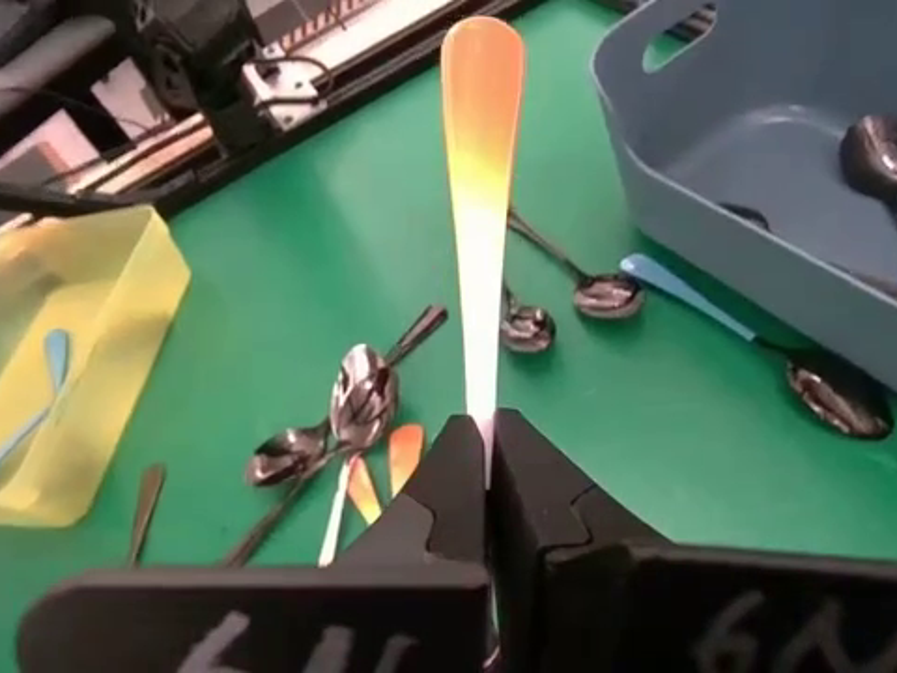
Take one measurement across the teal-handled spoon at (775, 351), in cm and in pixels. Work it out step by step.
Real size ≈ 17.0 cm
Opposite edges: (630, 255), (892, 429)
Size in the image = sqrt((892 - 630)^2 + (429 - 255)^2) = 315 px
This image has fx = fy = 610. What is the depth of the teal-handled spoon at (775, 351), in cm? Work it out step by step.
Distance = focal length * real size / size in the image = 610 * 17.0 / 315 = 32.9 cm
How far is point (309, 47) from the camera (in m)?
0.71
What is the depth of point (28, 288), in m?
0.57
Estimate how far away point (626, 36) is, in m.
0.35
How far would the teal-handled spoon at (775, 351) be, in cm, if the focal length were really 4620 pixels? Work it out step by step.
Distance = focal length * real size / size in the image = 4620 * 17.0 / 315 = 249.3 cm
